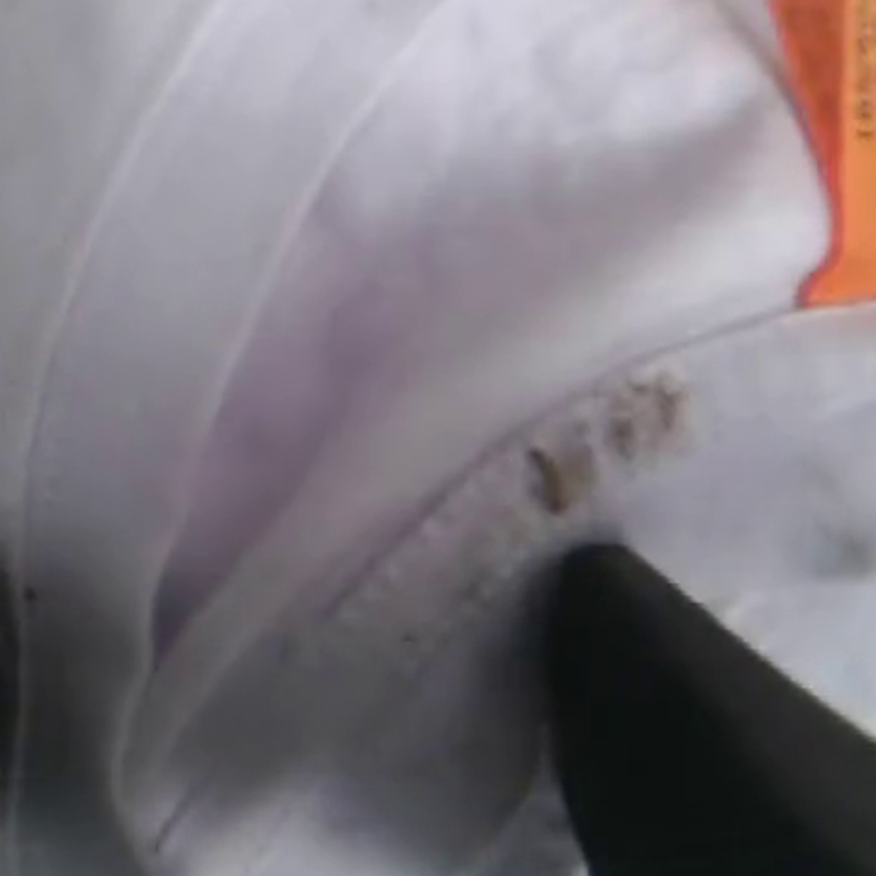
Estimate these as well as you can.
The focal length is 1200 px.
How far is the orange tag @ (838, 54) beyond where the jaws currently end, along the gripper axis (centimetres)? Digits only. 1.2
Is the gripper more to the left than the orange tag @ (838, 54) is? yes
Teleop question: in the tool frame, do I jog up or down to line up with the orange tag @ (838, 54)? up
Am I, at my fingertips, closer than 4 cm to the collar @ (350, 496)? yes
